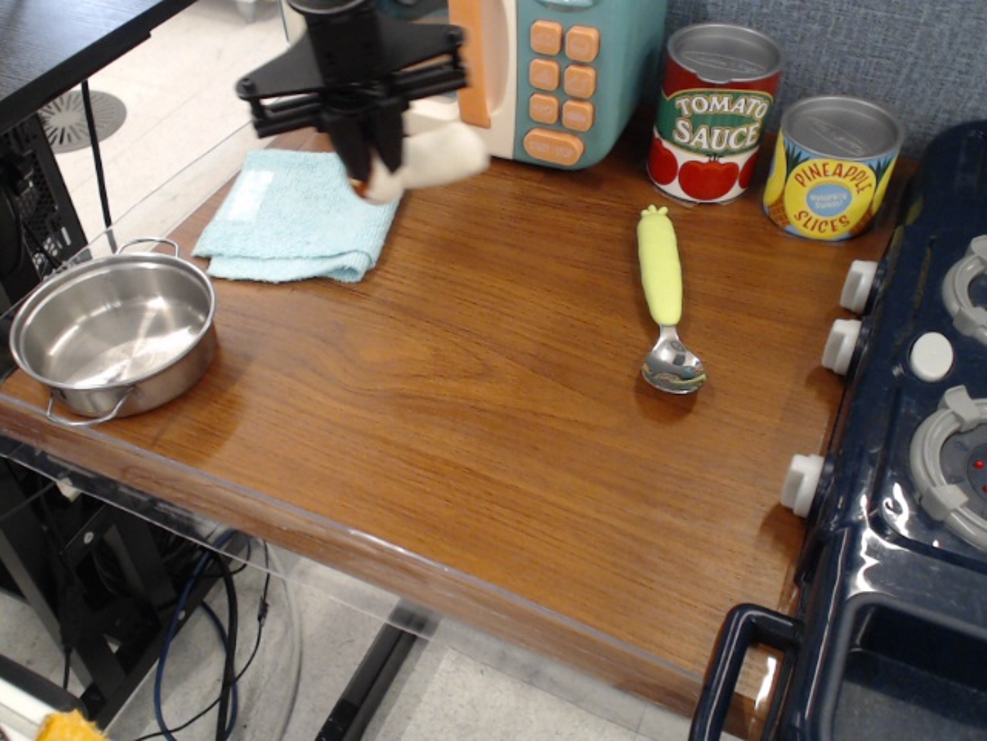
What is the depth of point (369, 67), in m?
0.40
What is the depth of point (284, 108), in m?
0.42
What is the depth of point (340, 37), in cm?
38.4
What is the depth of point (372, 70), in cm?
40.3
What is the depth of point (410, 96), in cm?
43.1
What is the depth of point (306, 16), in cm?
36.5
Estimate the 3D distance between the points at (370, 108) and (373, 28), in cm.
5.2
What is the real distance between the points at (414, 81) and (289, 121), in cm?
6.0
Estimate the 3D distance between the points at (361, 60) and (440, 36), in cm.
4.0
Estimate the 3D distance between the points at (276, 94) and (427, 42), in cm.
7.0
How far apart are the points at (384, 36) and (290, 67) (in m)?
0.04
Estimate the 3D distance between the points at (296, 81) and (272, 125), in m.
0.03
